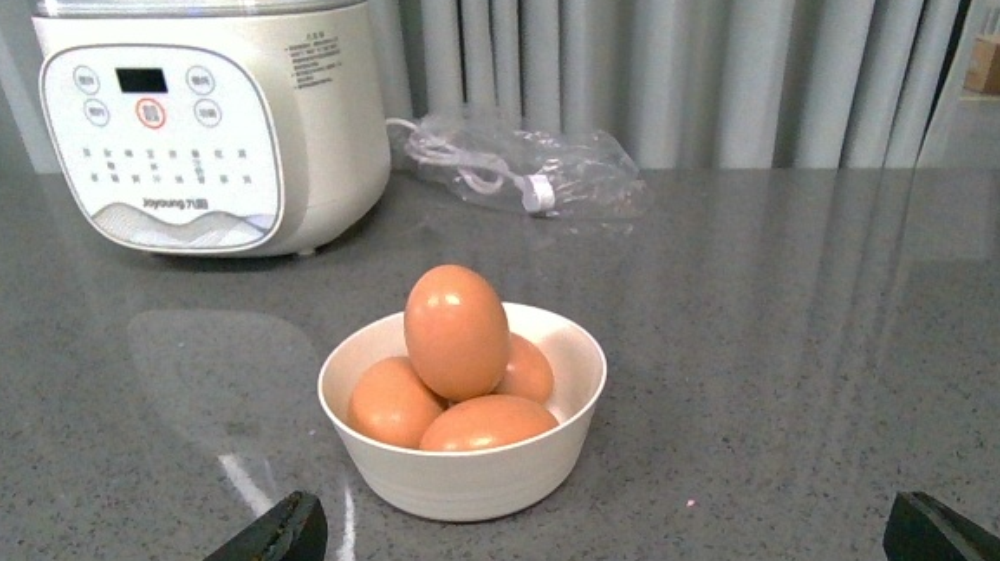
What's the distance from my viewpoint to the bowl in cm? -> approximately 25.0 cm
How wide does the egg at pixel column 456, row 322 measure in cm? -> approximately 4.1 cm
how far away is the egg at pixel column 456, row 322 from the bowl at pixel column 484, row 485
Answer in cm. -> approximately 6.2 cm
